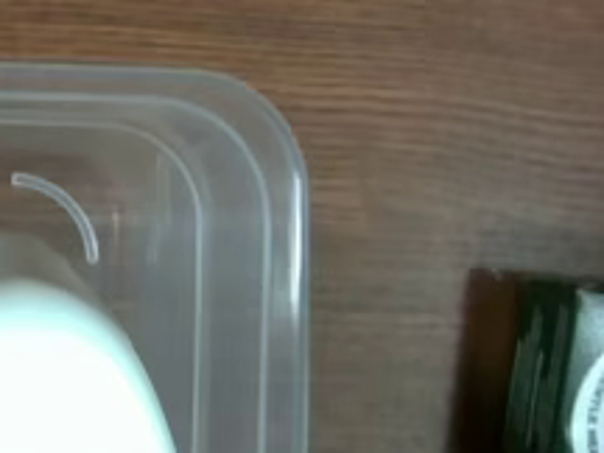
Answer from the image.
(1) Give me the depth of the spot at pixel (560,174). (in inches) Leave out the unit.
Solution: 11.1
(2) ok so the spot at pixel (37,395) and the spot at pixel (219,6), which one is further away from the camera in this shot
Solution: spot at pixel (219,6)
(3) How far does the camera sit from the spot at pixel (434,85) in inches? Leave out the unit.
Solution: 10.5
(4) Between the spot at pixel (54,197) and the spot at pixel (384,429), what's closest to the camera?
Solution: spot at pixel (54,197)
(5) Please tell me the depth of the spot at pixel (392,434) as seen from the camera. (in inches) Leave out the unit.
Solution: 10.5
